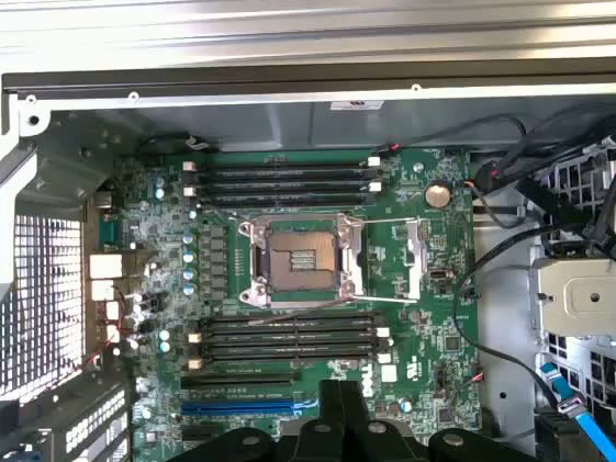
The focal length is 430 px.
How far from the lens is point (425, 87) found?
0.210 m

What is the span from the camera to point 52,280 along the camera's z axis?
0.919 feet

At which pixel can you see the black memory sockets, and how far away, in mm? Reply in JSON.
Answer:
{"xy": [284, 337], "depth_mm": 353}

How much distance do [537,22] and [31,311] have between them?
1.465 ft

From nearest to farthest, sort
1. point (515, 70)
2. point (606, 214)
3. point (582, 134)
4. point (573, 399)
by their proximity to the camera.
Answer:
point (515, 70) < point (573, 399) < point (606, 214) < point (582, 134)

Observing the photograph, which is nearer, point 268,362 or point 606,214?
point 606,214

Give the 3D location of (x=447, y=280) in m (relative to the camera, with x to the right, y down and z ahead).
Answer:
(0.114, 0.040, 0.355)

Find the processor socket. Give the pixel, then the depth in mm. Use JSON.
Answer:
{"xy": [299, 256], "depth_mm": 355}

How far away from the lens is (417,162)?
361 millimetres

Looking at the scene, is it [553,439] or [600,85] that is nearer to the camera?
[600,85]

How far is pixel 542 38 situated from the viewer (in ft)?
1.218

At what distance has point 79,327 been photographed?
0.313m

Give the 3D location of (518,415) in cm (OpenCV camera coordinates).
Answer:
(18.0, 15.7, 36.7)

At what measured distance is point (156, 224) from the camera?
35.6 cm

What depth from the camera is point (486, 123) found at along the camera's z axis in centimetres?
27.4

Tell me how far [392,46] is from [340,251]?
18.4cm

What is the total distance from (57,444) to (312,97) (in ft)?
0.788

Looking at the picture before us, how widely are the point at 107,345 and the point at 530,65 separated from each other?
1.125 ft

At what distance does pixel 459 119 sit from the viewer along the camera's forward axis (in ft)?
0.872
